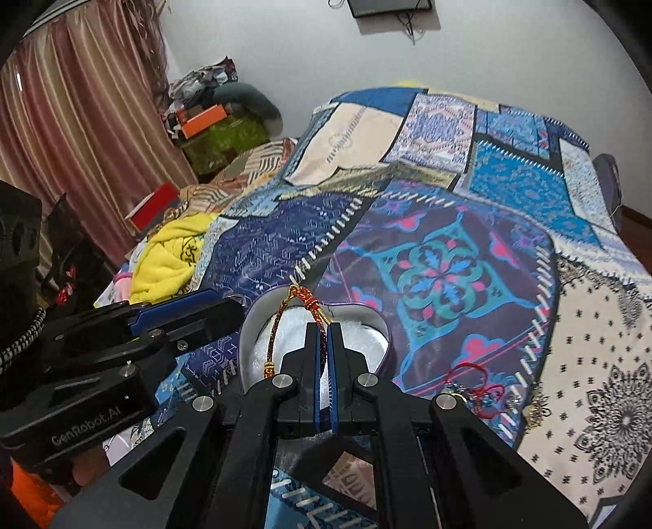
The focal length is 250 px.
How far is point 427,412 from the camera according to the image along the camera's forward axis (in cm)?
6.5

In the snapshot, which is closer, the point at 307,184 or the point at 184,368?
the point at 184,368

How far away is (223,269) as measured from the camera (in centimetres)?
28.9

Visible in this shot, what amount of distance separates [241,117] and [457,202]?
1.608 meters

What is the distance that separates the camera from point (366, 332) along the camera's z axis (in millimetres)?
164

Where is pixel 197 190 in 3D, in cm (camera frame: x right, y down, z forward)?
(-48.5, -31.9, 90.0)

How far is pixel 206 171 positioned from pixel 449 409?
1.857 metres

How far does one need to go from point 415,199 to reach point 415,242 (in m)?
0.066

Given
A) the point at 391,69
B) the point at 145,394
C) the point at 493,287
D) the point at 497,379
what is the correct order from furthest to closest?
the point at 391,69 > the point at 493,287 > the point at 497,379 > the point at 145,394

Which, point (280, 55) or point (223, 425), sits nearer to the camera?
point (223, 425)

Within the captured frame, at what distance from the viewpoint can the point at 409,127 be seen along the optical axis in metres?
0.492

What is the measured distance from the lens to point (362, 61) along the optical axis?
98.8 cm

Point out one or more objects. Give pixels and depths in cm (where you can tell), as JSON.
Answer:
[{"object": "purple heart-shaped box", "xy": [386, 345]}, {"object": "braided red-and-gold cord bracelet", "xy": [312, 304]}, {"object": "patchwork-quilted bed", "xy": [448, 227], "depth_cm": 20.2}]

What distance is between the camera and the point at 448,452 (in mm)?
47

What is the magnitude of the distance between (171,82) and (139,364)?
7.872ft

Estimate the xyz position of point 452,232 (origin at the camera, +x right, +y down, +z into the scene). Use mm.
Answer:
(118, -33, 197)

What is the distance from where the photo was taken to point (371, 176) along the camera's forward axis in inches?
13.09

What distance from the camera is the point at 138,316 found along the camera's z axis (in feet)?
0.380
